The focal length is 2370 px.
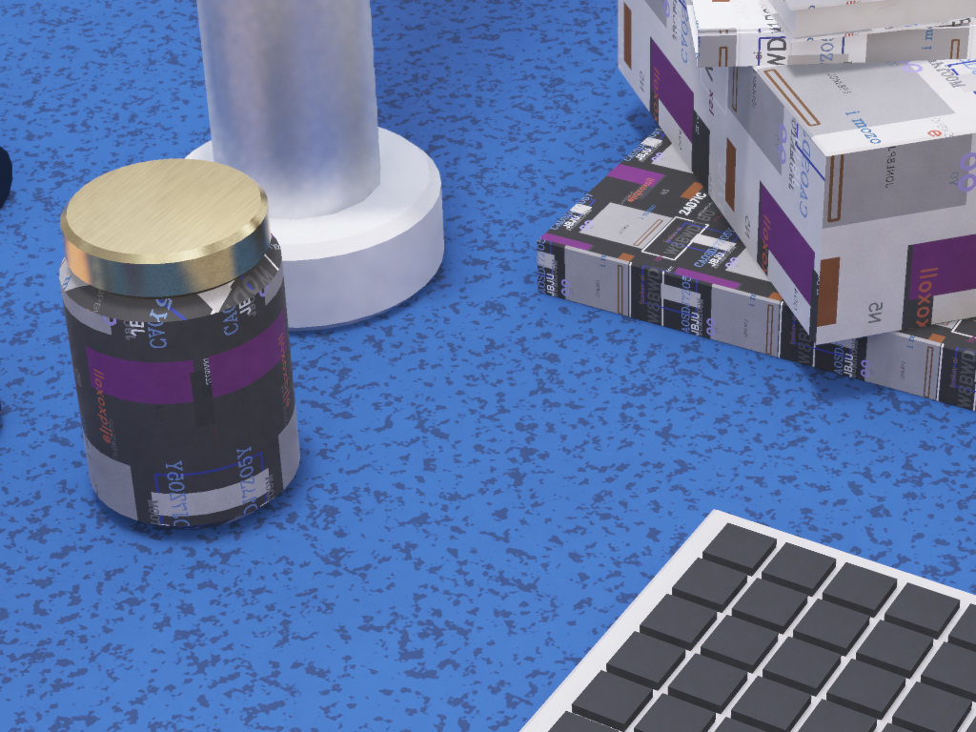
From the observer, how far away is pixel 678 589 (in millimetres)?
673

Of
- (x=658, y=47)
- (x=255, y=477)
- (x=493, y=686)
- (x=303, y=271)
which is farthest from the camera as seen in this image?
(x=658, y=47)

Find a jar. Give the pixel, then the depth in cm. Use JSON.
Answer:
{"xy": [179, 342], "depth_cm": 68.7}

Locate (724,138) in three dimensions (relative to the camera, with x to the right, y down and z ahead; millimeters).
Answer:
(82, -79, 821)

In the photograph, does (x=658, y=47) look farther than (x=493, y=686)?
Yes

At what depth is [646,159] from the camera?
34.43 inches

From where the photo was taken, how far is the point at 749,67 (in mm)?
783

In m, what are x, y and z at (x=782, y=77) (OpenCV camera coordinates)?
(0.096, -0.094, 0.771)

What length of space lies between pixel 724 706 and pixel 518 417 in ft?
0.56

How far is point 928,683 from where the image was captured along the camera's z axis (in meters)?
0.64

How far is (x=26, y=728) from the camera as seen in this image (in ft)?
2.16

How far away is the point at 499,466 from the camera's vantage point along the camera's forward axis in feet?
2.48

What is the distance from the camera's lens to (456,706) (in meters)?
0.66

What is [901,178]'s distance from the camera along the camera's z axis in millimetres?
739

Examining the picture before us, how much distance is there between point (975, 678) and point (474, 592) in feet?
0.49

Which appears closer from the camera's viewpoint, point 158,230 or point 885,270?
point 158,230

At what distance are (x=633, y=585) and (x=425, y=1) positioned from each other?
42.1 centimetres

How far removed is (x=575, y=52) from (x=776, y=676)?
16.63 inches
